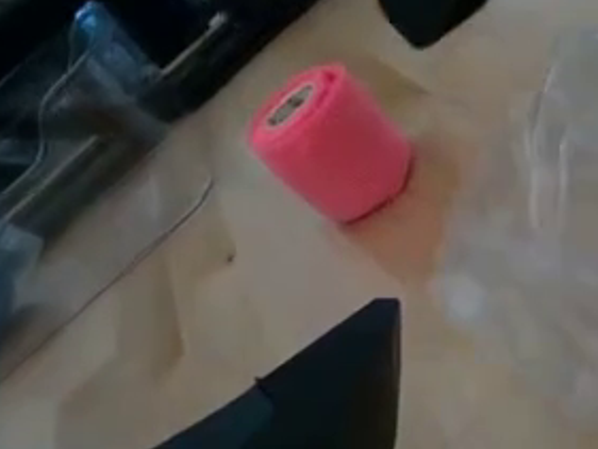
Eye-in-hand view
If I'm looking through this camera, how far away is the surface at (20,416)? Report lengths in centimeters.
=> I'd estimate 46.3 centimeters.
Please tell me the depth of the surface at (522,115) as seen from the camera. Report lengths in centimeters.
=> The surface at (522,115) sits about 29.8 centimeters away.
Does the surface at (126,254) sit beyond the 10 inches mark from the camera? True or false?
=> true
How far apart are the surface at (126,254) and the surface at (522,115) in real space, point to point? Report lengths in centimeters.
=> Just about 31.2 centimeters.
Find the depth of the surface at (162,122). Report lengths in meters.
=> Roughly 0.596 meters from the viewpoint.
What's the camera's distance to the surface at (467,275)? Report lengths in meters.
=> 0.259 meters or so.
